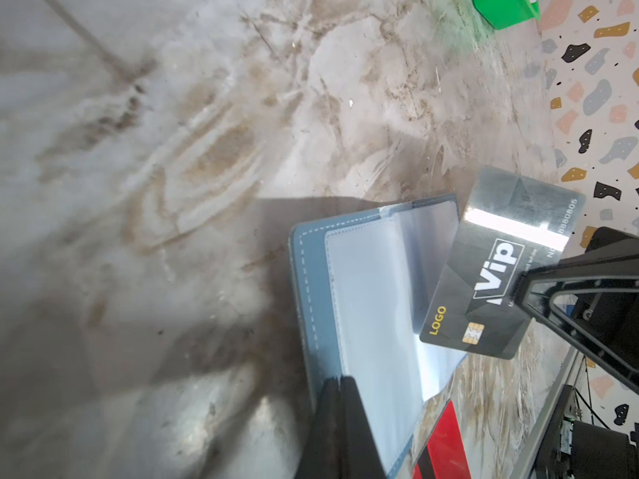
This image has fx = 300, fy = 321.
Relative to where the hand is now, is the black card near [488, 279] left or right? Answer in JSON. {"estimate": "right"}
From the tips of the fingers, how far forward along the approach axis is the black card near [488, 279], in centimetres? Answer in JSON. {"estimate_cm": 5.3}
